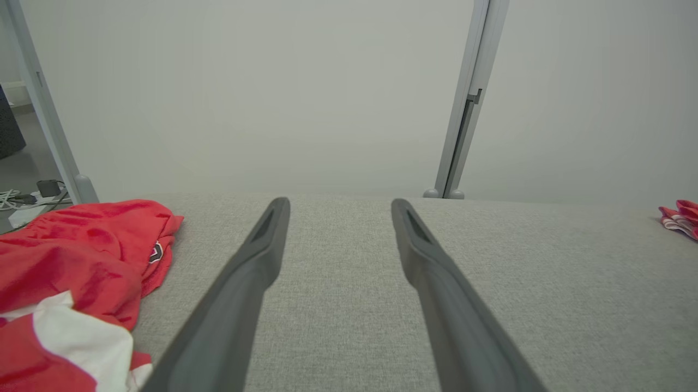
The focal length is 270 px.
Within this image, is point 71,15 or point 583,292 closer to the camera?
point 583,292

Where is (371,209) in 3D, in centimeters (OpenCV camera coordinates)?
(3.2, 2.9, 37.5)

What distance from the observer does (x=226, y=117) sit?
0.643 m

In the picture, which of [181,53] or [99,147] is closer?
[181,53]

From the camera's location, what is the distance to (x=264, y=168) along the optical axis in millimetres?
706

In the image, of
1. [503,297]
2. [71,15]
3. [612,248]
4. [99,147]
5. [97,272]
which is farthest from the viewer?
[99,147]

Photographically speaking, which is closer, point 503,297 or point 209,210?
point 503,297

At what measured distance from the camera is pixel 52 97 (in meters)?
0.618

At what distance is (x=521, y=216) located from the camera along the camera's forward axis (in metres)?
0.375

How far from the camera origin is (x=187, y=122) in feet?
2.129

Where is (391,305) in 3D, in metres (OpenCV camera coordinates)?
(0.037, 0.101, 0.230)

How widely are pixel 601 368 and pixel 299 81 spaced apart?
63.8cm

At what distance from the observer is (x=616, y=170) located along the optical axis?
0.691m

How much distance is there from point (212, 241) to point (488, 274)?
0.976 feet

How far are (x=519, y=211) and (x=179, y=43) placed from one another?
2.404ft

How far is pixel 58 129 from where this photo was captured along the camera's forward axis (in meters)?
0.661

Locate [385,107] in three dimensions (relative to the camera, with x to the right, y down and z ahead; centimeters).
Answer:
(8.8, -19.2, 63.0)

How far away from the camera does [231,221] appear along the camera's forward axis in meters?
0.339

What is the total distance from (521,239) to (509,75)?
0.446m

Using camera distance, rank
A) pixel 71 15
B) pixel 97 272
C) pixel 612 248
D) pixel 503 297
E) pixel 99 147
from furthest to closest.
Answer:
1. pixel 99 147
2. pixel 71 15
3. pixel 612 248
4. pixel 503 297
5. pixel 97 272

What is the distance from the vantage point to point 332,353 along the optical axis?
194mm

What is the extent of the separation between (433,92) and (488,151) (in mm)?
217

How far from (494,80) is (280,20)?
48.9cm
